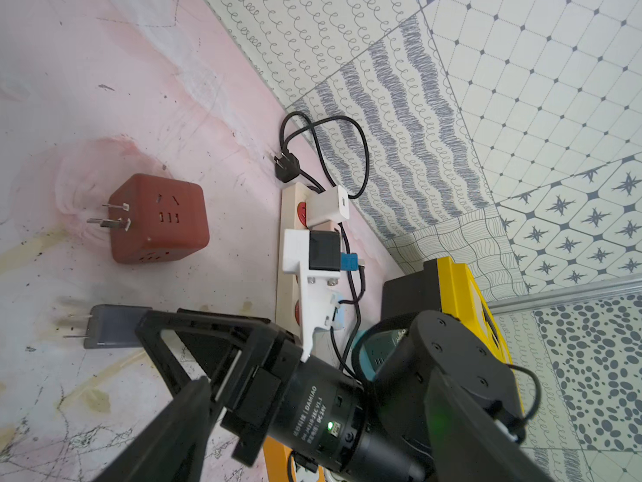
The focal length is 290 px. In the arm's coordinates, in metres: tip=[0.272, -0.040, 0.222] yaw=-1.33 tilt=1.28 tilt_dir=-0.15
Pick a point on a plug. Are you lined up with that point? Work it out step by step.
Plug: at (287, 164)
Where the gripper would land if lowered vertically: (81, 425)
Offset right in the image ≈ 0.132 m
Offset up in the image ≈ 0.322 m
Image right, in the arm's axes = (cos(yaw), sin(yaw)) = (cos(-1.33), sin(-1.33)) = (0.238, -0.971)
Image up, in the arm's axes = (-sin(yaw), cos(yaw)) = (0.971, 0.238)
Move = offset right * image right + offset up * image up = 0.132 * (0.238, -0.971) + 0.322 * (0.971, 0.238) = (0.344, -0.052) m
Goal = tip + move = (0.272, -0.040) + (0.344, -0.052) = (0.616, -0.092) m
Distance to move = sqrt(0.344^2 + (-0.052)^2) = 0.348 m
Lined up (within 0.02 m)? 0.348 >= 0.02, so no
